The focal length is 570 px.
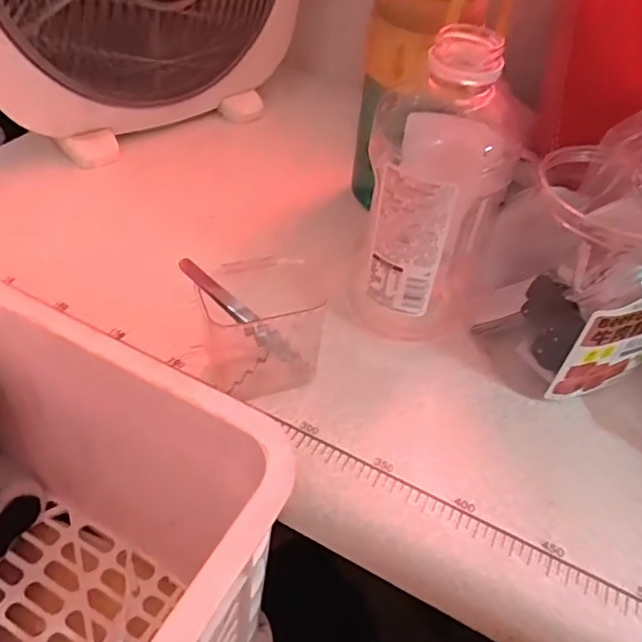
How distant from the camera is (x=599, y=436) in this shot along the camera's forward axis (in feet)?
1.21

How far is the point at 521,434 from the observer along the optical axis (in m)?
0.36

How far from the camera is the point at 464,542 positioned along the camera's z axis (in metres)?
0.31

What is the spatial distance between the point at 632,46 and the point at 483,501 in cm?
31.2

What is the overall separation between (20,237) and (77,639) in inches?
12.58

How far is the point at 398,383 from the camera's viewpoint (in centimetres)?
39.0

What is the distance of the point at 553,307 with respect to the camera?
0.35 meters

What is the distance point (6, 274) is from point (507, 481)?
0.39 meters

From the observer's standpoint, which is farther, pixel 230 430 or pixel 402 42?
pixel 402 42

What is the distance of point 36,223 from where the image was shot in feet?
1.57

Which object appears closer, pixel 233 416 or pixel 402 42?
pixel 233 416

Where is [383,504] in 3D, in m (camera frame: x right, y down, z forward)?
(0.036, 0.105, 0.324)

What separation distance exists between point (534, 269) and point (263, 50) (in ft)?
1.25

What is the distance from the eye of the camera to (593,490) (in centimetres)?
34.2

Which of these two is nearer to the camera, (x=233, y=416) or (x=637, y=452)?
(x=233, y=416)

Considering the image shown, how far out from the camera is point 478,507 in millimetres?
327

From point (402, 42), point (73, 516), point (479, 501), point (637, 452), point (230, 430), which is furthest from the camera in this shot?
point (73, 516)

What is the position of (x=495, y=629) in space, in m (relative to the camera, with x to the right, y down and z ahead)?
(0.094, 0.166, 0.304)

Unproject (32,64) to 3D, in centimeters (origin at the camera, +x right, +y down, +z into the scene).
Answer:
(-23.4, -20.8, 45.9)

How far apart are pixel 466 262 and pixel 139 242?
0.872ft

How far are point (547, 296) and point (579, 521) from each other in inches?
5.25

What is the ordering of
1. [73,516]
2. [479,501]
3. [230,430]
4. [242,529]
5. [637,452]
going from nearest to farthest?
[242,529] < [230,430] < [479,501] < [637,452] < [73,516]

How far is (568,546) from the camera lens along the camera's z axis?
31.3 centimetres
